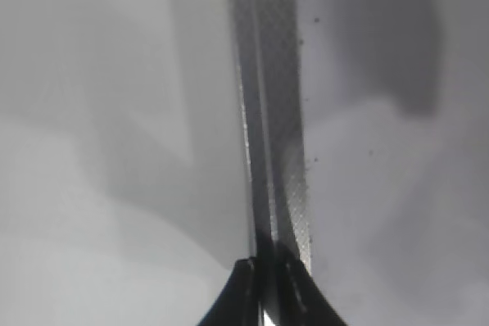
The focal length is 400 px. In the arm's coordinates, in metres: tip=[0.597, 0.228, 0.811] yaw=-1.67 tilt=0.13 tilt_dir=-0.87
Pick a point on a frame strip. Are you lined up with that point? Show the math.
Frame strip: pixel (278, 147)
Spot straight below the gripper: (262, 259)
Error right in the picture: about 0.004 m
Error up in the picture: about 0.042 m
Picture right, in the arm's axes = (cos(yaw), sin(yaw)) = (cos(-1.67), sin(-1.67)) = (-0.099, -0.995)
Picture up, in the arm's axes = (-sin(yaw), cos(yaw)) = (0.995, -0.099)
Move = error right * picture right + error up * picture up = 0.004 * (-0.099, -0.995) + 0.042 * (0.995, -0.099) = (0.041, -0.008) m
New position = tip + move = (0.597, 0.228) + (0.041, -0.008) = (0.638, 0.220) m
Length of the move = sqrt(0.041^2 + (-0.008)^2) = 0.042 m
Lined up (within 0.02 m)? 0.042 >= 0.02, so no
